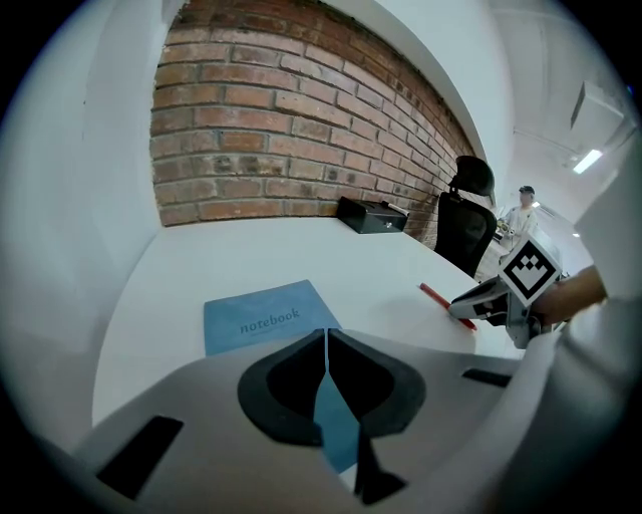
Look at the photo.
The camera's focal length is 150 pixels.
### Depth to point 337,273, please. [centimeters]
About 27.6 cm.

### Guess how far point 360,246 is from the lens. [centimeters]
Point 360,246 sits about 38.9 cm away.

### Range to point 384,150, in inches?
Approximately 19.4 in.

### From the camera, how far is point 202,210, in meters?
About 0.330 m from the camera.

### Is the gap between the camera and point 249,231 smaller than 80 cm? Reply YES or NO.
YES

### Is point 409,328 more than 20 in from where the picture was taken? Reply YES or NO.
NO

